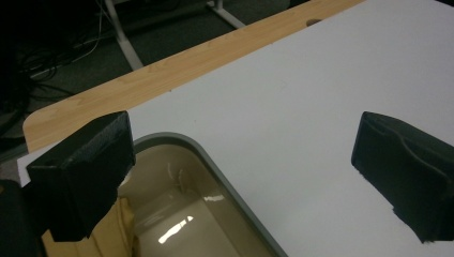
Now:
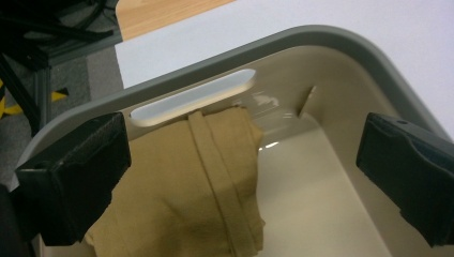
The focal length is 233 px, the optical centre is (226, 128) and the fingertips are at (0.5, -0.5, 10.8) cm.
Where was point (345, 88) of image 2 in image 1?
[195, 168]
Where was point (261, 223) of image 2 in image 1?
out of view
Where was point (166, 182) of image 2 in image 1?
out of view
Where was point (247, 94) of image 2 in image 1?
[126, 187]
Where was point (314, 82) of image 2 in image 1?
[179, 167]
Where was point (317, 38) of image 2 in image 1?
[166, 140]
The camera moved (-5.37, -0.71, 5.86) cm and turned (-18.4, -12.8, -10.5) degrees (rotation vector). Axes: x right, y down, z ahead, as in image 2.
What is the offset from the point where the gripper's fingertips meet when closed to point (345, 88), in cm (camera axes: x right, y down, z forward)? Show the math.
In image 1: (195, 168)
Lens distortion: small
Without the rotation = (195, 168) rotated by (18.4, 12.8, 10.5) degrees = (248, 91)
Parallax in x = 248 − 345 = -97 px
Pixels from centre = 248 − 226 = 22 px
Depth = (focal length × move right − pixels from centre × move ahead) / parallax = (233 × (-5.37) − 22 × 5.86) / (-97) = (-1251.21 − 128.92) / (-97) = -1380.13 / (-97) = 14.2 cm
Right of the camera = (x − centre x) × depth / focal length = (345 − 226) × 14.2 / 233 = 7.3 cm
Down from the camera = (y − centre y) × depth / focal length = (88 − 128) × 14.2 / 233 = -2.4 cm
From the fingertips = (right, down, depth) − fingertips = (7.3, -2.4, 14.2) − (0.5, -0.5, 10.8) = (6.8, -1.9, 3.4) cm
Is that point where the fingertips would close? no
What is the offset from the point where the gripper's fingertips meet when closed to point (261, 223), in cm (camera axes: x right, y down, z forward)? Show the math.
In image 1: out of view, so can't triangulate
Depth by eye ≈ 16.6 cm
Right of the camera = (x − centre x) × depth / focal length = (261 − 226) × 16.6 / 233 = 2.5 cm
Down from the camera = (y − centre y) × depth / focal length = (223 − 128) × 16.6 / 233 = 6.8 cm
From the fingertips = (right, down, depth) − fingertips = (2.5, 6.8, 16.6) − (0.5, -0.5, 10.8) = (2.0, 7.3, 5.8) cm
Is that point where the fingertips would close? no
